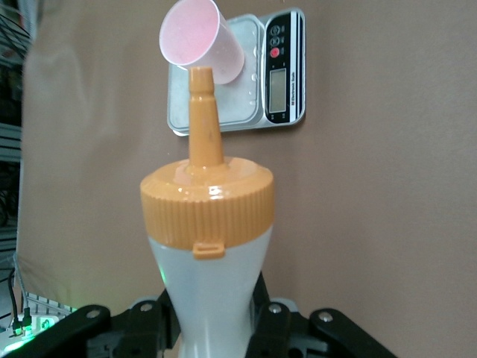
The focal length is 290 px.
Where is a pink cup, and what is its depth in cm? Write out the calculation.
Location: (199, 41)
Edge pixels: (164, 20), (243, 54)
Span in the image = sqrt((243 - 164)^2 + (54 - 20)^2) = 86 px
True span ≈ 9.7 cm
Depth = focal length * true span / span in the image = 290 * 9.7 / 86 = 32.7 cm
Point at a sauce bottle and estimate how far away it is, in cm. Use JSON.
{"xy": [208, 216], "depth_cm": 9.2}
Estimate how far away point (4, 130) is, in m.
1.23
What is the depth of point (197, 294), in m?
0.11
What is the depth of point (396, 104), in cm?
31.8
